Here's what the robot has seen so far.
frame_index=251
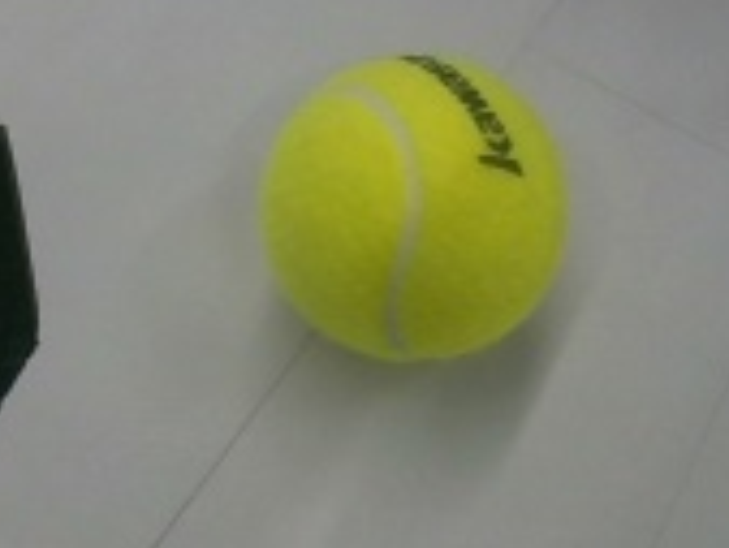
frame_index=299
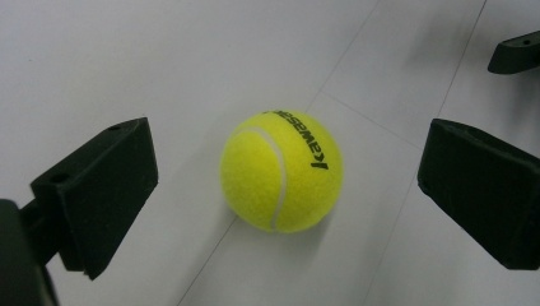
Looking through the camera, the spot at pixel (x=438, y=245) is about 7.2 inches away.
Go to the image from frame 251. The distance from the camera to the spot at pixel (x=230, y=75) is 10.4 inches.
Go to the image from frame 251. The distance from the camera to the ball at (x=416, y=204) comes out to 6.9 inches.
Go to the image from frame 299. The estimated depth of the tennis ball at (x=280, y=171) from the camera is 4.9 inches.
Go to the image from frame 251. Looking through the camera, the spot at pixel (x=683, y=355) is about 9.2 inches away.
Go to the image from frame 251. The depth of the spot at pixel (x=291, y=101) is 10.3 inches.
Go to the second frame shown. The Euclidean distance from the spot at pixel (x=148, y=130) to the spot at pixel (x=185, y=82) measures 5.2 inches.
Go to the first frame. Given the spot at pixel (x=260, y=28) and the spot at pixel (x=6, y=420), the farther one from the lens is the spot at pixel (x=260, y=28).
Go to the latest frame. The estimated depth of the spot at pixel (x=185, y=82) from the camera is 8.2 inches.
